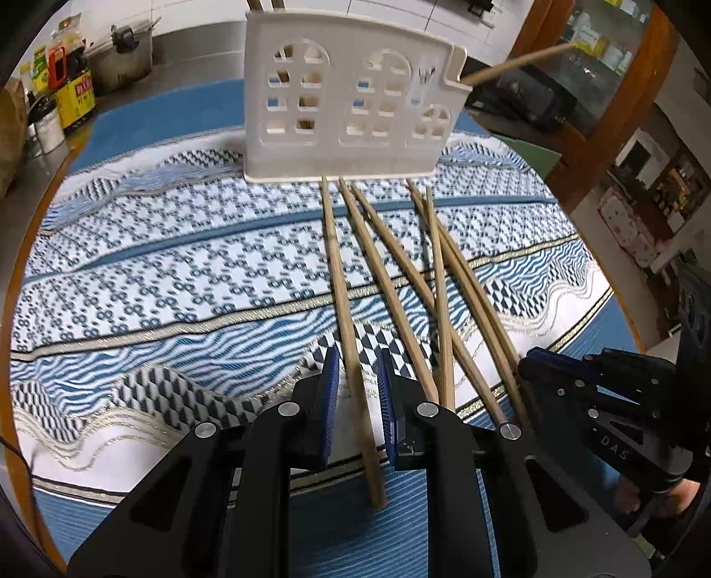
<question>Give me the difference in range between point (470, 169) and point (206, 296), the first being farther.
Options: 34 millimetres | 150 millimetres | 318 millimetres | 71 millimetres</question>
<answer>150 millimetres</answer>
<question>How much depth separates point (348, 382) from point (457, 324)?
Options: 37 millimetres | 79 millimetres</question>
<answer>37 millimetres</answer>
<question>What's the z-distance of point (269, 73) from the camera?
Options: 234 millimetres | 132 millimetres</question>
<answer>132 millimetres</answer>
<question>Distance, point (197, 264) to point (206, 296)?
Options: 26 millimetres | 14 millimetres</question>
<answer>26 millimetres</answer>
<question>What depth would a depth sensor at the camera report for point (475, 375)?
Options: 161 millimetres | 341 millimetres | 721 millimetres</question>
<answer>161 millimetres</answer>
